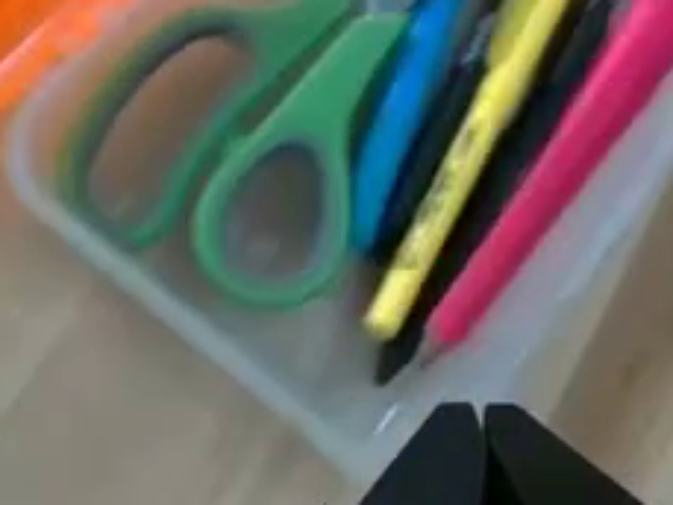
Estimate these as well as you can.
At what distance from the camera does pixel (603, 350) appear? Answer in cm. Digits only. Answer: 29.4
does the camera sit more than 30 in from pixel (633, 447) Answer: no
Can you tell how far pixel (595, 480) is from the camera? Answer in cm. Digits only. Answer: 8.2
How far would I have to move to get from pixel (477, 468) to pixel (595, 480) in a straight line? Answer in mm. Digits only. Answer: 10
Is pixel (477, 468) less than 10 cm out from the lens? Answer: yes
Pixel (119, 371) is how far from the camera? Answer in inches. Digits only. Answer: 9.7
